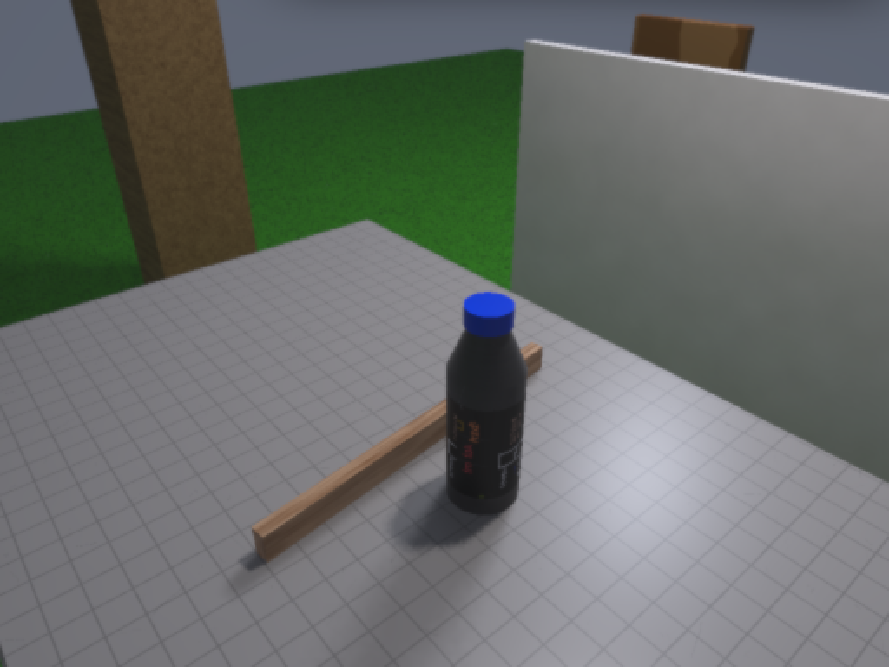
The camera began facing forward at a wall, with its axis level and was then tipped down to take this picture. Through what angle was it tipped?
31°.
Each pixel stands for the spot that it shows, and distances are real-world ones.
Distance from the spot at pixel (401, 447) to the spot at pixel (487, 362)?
11.9 cm.
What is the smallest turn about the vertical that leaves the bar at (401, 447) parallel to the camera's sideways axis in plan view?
47°.
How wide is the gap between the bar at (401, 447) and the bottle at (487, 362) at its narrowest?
3.1 cm.
